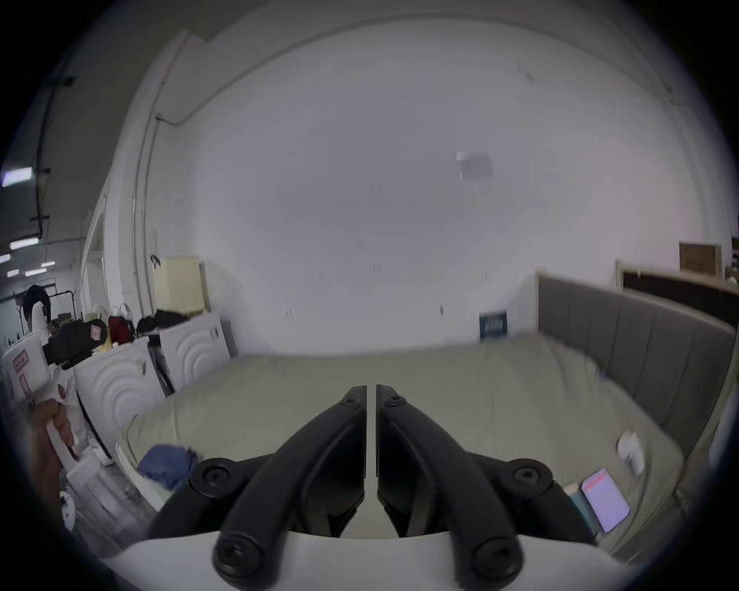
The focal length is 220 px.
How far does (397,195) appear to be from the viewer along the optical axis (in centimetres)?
117.3

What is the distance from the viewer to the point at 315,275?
4.407 ft

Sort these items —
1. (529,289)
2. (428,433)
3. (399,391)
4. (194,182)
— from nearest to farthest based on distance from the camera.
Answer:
1. (428,433)
2. (399,391)
3. (529,289)
4. (194,182)

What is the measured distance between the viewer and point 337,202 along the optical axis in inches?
49.09

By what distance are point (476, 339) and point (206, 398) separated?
4.978 ft

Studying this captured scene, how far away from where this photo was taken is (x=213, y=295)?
62.36 inches

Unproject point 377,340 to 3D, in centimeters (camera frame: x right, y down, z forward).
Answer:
(4.9, 27.2, 131.4)

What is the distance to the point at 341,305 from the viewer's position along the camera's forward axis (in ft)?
4.376

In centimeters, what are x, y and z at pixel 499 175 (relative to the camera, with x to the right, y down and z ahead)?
(76.9, -71.4, 102.0)

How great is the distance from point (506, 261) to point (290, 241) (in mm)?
1341

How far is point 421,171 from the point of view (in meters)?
1.121

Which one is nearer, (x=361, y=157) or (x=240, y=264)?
(x=361, y=157)

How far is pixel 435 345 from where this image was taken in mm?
1237

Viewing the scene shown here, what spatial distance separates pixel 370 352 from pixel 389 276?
46.7 cm

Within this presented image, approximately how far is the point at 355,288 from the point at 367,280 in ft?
0.305

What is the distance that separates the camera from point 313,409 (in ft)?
2.397

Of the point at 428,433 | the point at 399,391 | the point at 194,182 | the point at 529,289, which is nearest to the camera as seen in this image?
the point at 428,433

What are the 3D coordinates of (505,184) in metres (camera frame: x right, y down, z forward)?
(0.803, -0.660, 1.022)

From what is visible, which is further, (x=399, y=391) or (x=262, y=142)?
(x=262, y=142)

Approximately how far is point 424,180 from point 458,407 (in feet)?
3.773

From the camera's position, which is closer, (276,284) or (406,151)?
(406,151)

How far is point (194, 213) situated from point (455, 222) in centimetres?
218.7

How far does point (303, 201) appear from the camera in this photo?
1290 millimetres
